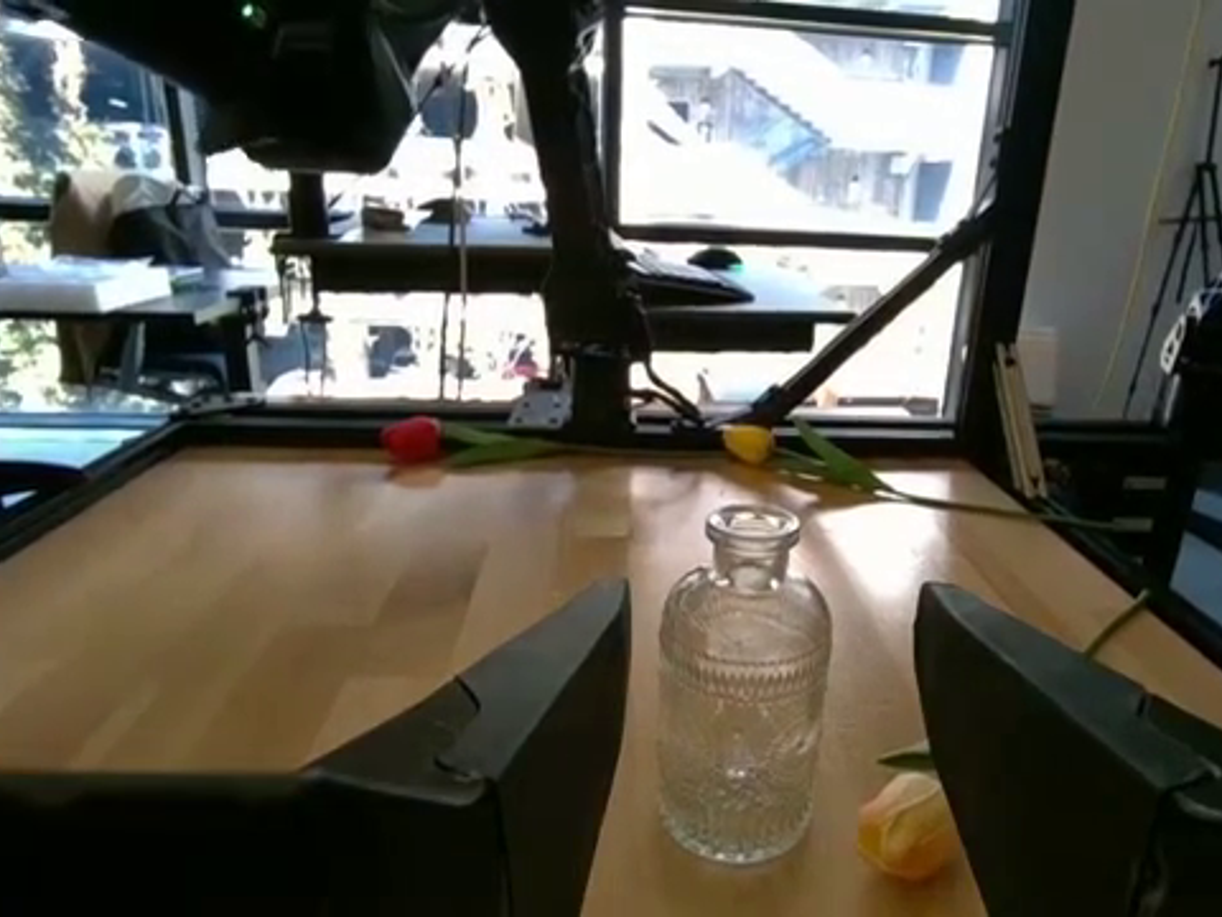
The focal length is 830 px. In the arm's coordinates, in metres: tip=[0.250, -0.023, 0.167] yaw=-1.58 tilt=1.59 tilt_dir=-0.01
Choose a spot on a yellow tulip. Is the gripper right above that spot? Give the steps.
Yellow tulip: pixel (907, 826)
Going straight down, the gripper lands: below the picture
Error right in the picture ≈ 0.075 m
Error up in the picture ≈ 0.151 m
Picture right, in the arm's axes = (cos(yaw), sin(yaw)) = (cos(-1.58), sin(-1.58)) = (-0.009, -1.000)
Picture up, in the arm's axes = (-sin(yaw), cos(yaw)) = (1.000, -0.009)
Move = error right · picture right + error up · picture up = 0.075 · (-0.009, -1.000) + 0.151 · (1.000, -0.009) = (0.150, -0.076) m
Target = tip + move = (0.250, -0.023) + (0.150, -0.076) = (0.400, -0.099) m
Length of the move = √(0.150² + (-0.076)²) = 0.168 m
Lined up (within 0.02 m)? 0.168 ≥ 0.02, so no
